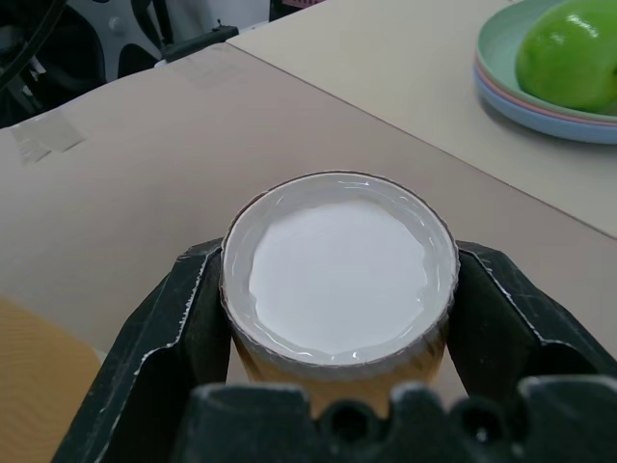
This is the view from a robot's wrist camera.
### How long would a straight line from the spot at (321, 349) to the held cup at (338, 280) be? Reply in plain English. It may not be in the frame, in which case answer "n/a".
Between the spot at (321, 349) and the held cup at (338, 280), the distance is 0.7 inches.

